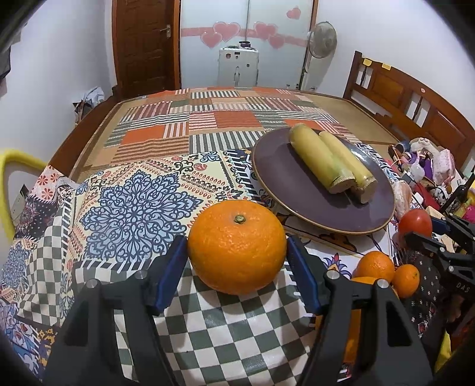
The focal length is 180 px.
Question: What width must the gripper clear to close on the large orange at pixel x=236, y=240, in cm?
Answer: 5.9cm

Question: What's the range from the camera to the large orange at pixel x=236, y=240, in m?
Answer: 0.097m

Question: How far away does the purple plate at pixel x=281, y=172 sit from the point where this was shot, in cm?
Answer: 20.5cm

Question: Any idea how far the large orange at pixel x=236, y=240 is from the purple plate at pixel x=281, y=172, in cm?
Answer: 12.9cm

